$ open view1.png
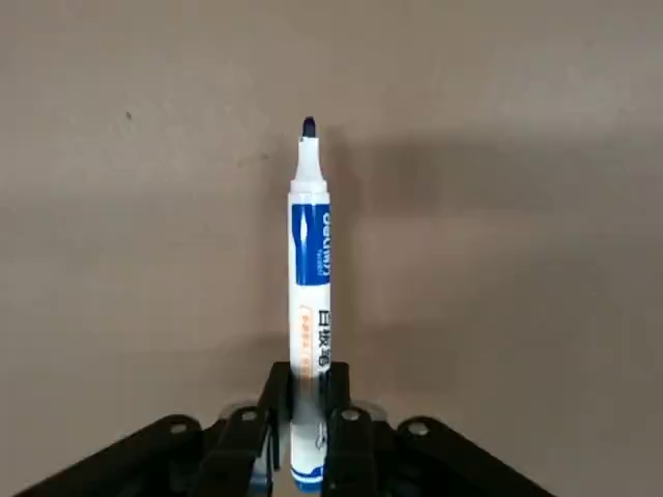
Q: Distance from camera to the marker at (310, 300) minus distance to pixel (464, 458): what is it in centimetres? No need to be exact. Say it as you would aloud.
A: five centimetres
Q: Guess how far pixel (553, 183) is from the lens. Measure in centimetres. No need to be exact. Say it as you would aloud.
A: seventeen centimetres
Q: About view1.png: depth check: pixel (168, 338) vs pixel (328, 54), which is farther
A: pixel (168, 338)
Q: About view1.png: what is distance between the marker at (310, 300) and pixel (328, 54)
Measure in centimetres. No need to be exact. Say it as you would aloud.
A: ten centimetres
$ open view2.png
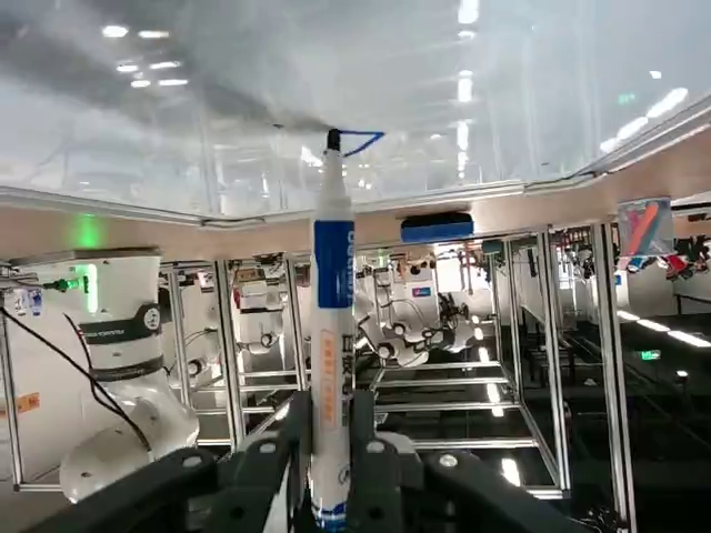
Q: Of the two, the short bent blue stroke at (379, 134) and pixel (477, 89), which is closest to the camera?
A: pixel (477, 89)
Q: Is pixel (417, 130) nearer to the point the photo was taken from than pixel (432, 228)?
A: yes
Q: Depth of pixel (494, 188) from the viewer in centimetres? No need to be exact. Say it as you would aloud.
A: thirty-two centimetres
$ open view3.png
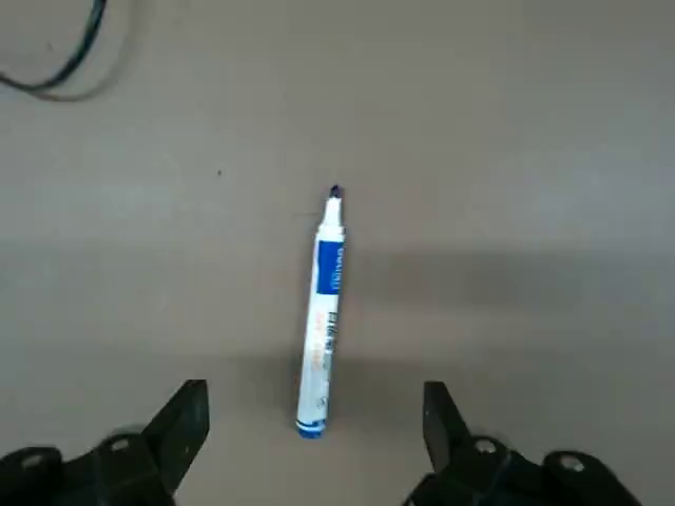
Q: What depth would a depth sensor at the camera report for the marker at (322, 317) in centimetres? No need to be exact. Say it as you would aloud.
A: twenty-two centimetres
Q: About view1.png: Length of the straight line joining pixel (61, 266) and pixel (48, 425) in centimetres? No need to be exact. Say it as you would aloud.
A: eight centimetres
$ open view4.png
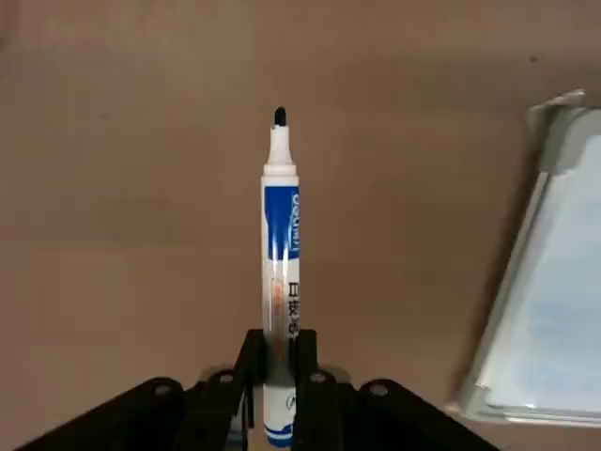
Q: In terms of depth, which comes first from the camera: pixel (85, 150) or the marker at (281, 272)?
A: the marker at (281, 272)
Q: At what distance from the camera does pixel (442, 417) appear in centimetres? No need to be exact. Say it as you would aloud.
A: nine centimetres
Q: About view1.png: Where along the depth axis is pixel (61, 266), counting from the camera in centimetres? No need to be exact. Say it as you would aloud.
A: seventeen centimetres
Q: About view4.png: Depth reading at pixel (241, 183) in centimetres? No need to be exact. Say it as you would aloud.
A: twenty-eight centimetres
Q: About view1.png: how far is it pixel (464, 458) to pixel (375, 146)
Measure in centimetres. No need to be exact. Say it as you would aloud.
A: twelve centimetres
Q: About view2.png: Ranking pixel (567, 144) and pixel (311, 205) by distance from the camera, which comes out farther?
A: pixel (311, 205)
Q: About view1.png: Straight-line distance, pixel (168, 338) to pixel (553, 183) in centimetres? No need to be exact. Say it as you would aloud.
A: eighteen centimetres
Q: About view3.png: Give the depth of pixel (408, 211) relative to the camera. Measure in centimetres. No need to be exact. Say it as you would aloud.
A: twenty-two centimetres
